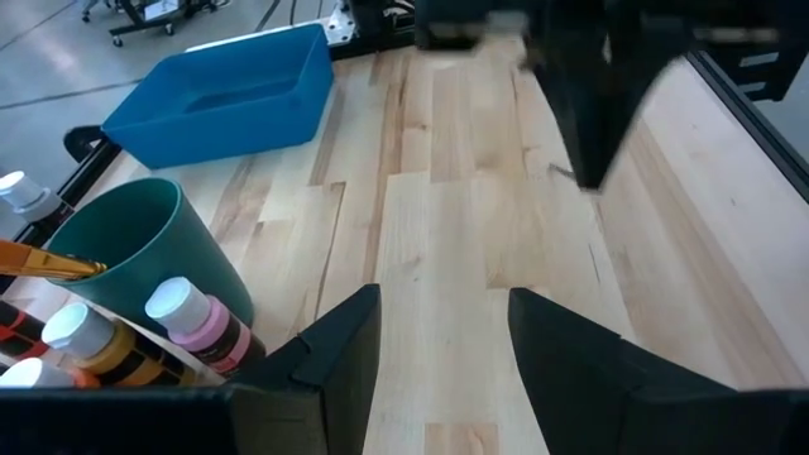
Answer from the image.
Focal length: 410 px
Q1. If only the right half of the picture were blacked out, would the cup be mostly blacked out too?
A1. No

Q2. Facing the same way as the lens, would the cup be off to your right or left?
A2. Left

